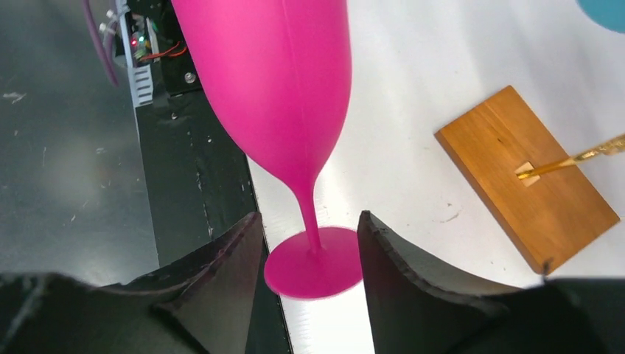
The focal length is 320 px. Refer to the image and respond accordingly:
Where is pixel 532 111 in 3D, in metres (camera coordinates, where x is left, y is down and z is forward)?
(-0.285, -0.088, 0.409)

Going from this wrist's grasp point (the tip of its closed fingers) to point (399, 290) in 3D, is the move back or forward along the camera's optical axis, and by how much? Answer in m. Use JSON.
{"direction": "back", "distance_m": 0.072}

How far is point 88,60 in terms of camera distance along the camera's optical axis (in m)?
0.433

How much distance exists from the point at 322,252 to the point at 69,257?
34.7 cm

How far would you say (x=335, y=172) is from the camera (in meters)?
0.408

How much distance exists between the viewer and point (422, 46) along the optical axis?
44.7cm

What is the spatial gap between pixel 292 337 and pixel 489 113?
370 mm

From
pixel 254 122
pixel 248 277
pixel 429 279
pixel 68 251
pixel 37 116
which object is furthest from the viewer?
pixel 37 116

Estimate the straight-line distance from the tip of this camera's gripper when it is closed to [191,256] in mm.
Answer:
68

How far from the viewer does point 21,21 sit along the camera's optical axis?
443 mm

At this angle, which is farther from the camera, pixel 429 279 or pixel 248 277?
pixel 248 277

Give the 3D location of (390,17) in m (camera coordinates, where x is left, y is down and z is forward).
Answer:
(-0.111, -0.234, 0.455)

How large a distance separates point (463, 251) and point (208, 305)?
38.8cm

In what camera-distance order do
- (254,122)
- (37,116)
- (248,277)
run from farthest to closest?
(37,116)
(254,122)
(248,277)

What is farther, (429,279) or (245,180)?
(245,180)

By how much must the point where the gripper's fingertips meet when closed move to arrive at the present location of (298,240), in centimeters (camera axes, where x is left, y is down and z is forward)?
(1.0, 2.7, 8.6)

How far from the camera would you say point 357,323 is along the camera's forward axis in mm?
374

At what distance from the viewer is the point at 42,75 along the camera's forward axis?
427 millimetres

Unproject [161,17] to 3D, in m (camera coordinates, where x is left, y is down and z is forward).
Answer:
(0.200, -0.215, 0.417)

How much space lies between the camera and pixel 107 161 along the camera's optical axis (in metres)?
0.406

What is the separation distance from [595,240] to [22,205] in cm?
72.1

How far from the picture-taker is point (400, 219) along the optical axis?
398 mm

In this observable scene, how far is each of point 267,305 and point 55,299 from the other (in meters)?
0.370

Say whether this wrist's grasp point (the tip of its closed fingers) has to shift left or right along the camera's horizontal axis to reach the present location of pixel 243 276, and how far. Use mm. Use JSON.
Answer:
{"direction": "left", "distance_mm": 22}

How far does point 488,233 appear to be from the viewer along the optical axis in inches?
15.64

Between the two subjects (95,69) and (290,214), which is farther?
(95,69)

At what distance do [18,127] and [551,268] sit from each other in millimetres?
690
